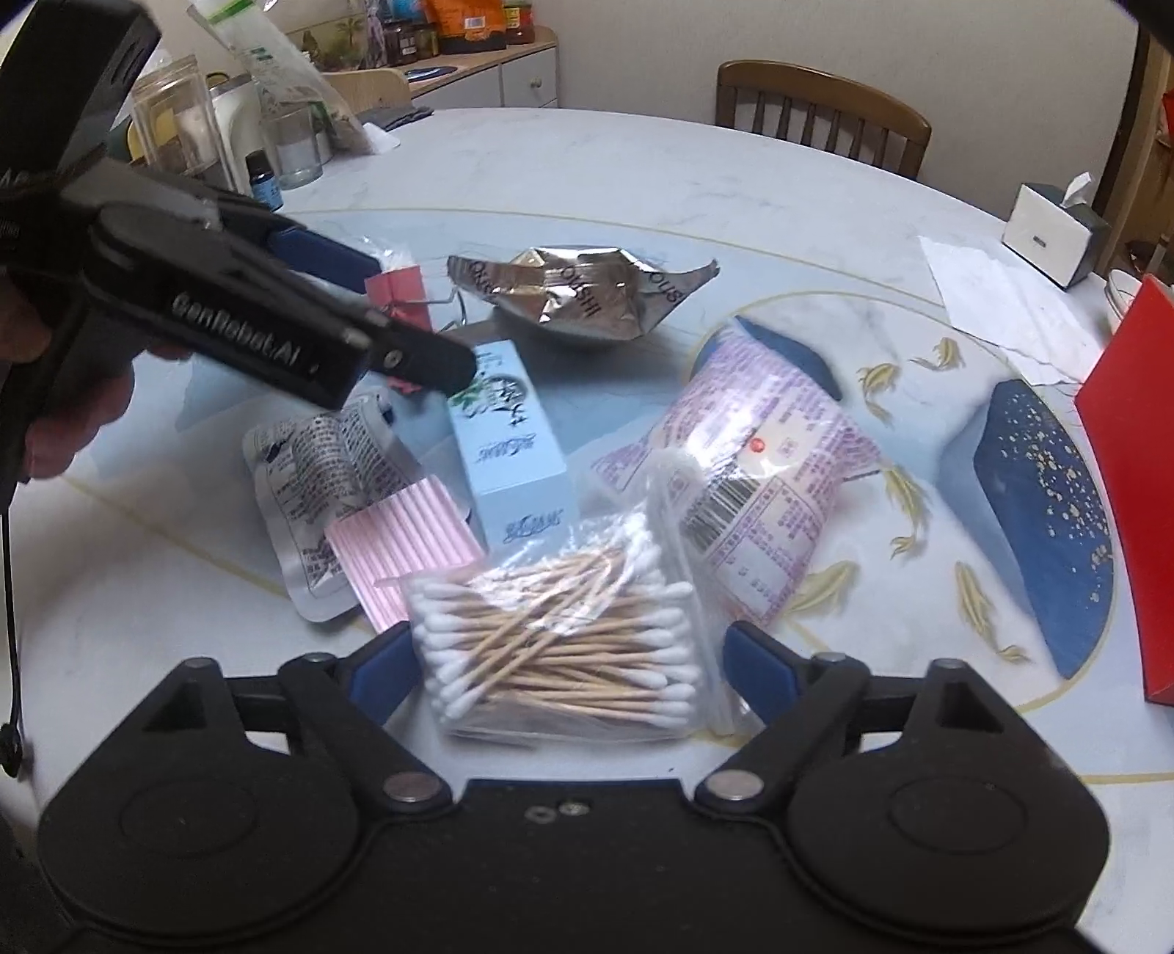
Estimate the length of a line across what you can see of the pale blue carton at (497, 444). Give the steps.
True size: about 3.0 cm
Opposite edges: (461, 455), (551, 430)
Size in the image = sqrt((551 - 461)^2 + (455 - 430)^2) = 93 px
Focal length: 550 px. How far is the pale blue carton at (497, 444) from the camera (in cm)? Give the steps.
Depth = focal length * true size / size in the image = 550 * 3.0 / 93 = 17.7 cm
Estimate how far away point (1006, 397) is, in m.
0.237
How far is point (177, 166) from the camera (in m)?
0.274
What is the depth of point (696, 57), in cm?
84.6
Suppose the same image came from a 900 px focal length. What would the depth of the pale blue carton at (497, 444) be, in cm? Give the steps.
Depth = focal length * true size / size in the image = 900 * 3.0 / 93 = 29.0 cm
